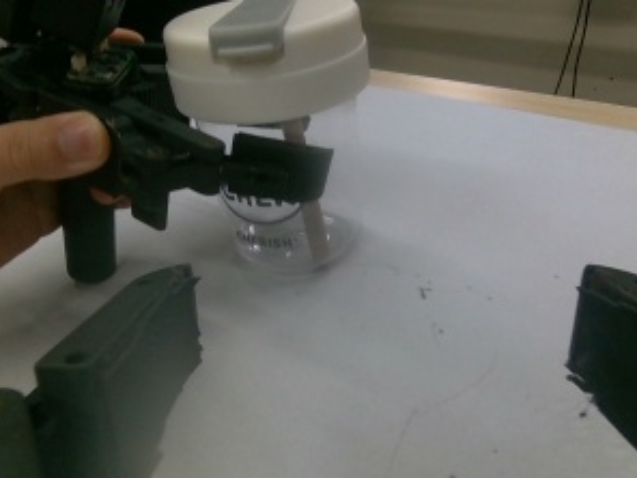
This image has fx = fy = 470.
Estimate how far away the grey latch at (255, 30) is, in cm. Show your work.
Real size ≈ 2.5 cm
Edge pixels: (209, 30), (282, 30)
Size in the image = 282 - 209 = 73 px
Depth = focal length × real size / size in the image = 470 × 2.5 / 73 = 16.1 cm
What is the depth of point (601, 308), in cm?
8.8
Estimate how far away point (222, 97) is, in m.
0.164
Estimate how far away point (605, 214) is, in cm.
25.3
